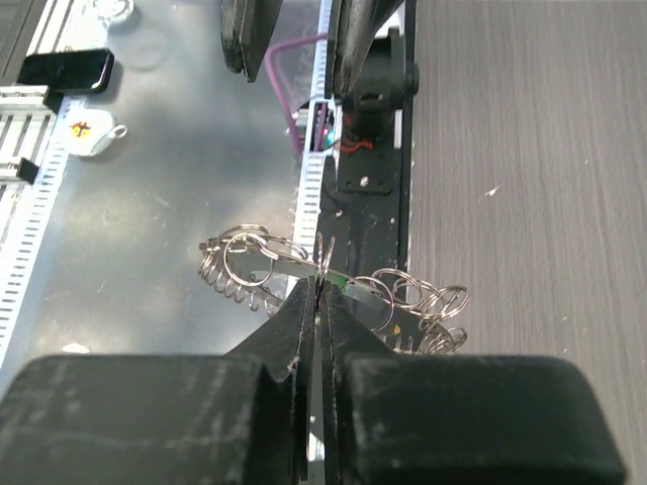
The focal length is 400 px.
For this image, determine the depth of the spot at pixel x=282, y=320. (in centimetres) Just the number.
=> 10.0
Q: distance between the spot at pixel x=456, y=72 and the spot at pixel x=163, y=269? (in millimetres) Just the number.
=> 470
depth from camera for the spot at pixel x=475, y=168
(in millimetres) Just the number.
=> 497
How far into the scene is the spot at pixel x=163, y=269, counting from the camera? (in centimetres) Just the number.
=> 48.6
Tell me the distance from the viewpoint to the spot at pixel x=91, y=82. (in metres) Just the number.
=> 0.568
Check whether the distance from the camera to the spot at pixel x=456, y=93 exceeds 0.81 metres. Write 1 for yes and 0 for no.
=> 0
